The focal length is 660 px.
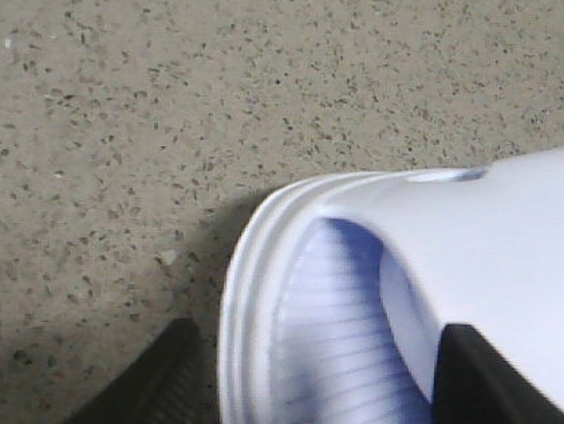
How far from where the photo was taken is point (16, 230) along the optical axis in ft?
0.567

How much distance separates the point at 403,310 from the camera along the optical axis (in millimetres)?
166

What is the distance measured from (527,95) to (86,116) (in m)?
0.192

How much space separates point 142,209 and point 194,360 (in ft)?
0.303

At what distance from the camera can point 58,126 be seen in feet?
0.616

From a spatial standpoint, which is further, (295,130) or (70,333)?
(295,130)

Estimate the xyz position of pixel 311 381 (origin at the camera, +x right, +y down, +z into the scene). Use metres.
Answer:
(0.007, 0.040, 0.157)

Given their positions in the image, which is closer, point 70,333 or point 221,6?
point 70,333

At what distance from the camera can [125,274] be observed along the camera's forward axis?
0.180m

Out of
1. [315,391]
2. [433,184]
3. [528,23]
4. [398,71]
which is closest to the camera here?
[315,391]

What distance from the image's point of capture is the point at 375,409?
0.161 meters

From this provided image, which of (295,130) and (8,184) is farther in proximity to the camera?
(295,130)

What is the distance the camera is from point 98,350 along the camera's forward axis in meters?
0.170

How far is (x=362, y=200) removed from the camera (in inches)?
6.78

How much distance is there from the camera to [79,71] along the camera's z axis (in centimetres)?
19.7

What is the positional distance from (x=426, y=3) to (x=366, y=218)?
15.3 centimetres

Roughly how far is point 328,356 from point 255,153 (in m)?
0.076

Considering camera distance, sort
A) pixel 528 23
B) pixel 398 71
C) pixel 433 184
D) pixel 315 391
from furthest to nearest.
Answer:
pixel 528 23
pixel 398 71
pixel 433 184
pixel 315 391

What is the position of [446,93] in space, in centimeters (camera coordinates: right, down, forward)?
(6.7, -4.8, 26.4)

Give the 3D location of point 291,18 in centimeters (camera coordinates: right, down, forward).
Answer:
(0.3, -7.2, 24.2)

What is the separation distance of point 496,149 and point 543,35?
86 millimetres

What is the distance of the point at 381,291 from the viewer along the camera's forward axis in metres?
0.174

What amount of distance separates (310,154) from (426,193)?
2.26 inches
